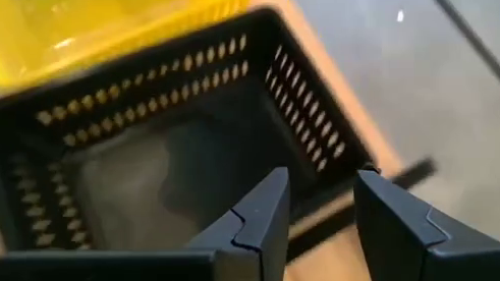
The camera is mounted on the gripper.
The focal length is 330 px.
1. How far away along the pointing direction is the black basket at (127, 149) from the gripper fingertips? Round it. Use a full sentence.
The black basket at (127, 149) lies ahead of the gripper tips, along the gripper axis, by 9 centimetres.
2. Determine the left-right offset of the yellow basket at (73, 1) from the fingertips. Round it. Use a full sentence.
The horizontal offset in the image from the tool tip to the yellow basket at (73, 1) is 18 centimetres left.
3. To get my fingers lined up with the black basket at (127, 149), which way and how far do I move sideways? Round it. Use a full sentence.
In the left-right direction, the black basket at (127, 149) is displaced from the claw by 12 centimetres left.
4. In the hand cam, gripper up or down to aim squarely at the yellow basket at (73, 1)? Use a full sentence.
To point straight at the yellow basket at (73, 1), the robot's hand shifts in its camera picture up.
5. Given the gripper's current pointing direction, how far ahead of the fingertips is the yellow basket at (73, 1)? Round it. Use a full sentence.
Counting only the direction the gripper points, the yellow basket at (73, 1) is ahead of the jaw tips by 17 centimetres.
